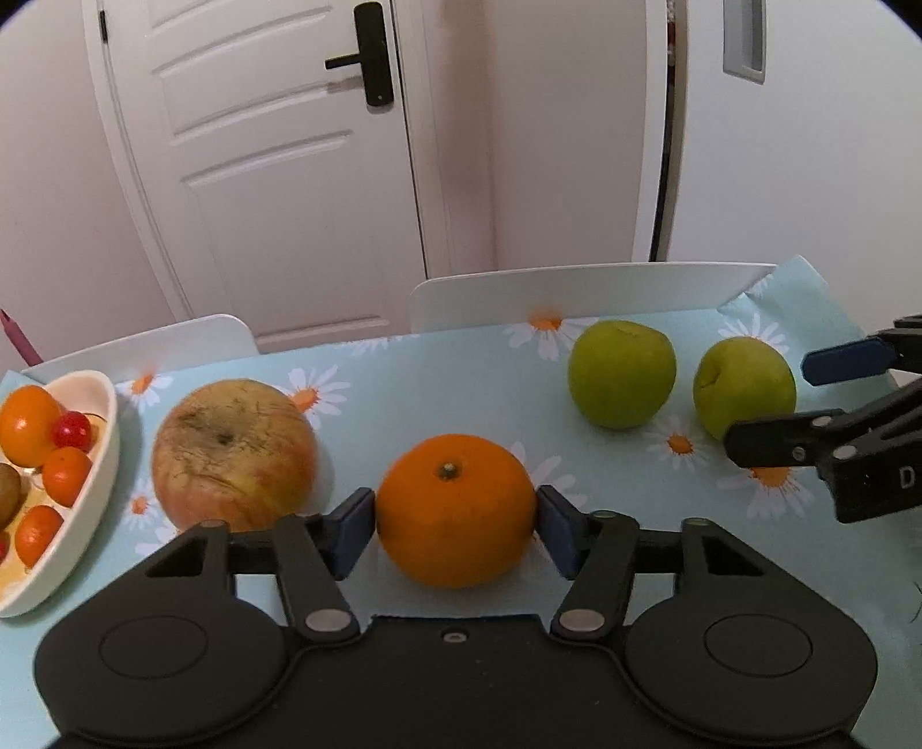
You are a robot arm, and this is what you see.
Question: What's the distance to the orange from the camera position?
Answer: 12.4 centimetres from the camera.

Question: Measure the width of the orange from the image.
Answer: About 5.2 centimetres across.

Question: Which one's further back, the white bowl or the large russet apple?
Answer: Probably the white bowl.

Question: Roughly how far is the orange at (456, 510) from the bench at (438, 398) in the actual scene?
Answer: approx 10.7 centimetres

